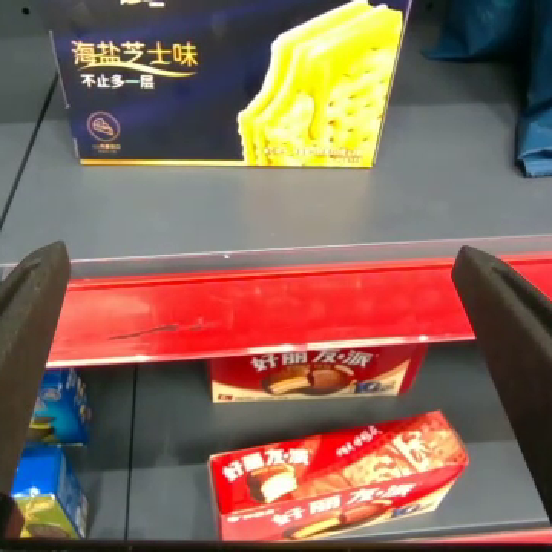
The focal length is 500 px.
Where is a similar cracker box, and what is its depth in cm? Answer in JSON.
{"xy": [216, 82], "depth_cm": 23.3}
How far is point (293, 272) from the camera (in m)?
0.217
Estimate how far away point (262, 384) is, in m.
0.611
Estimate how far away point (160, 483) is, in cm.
56.2
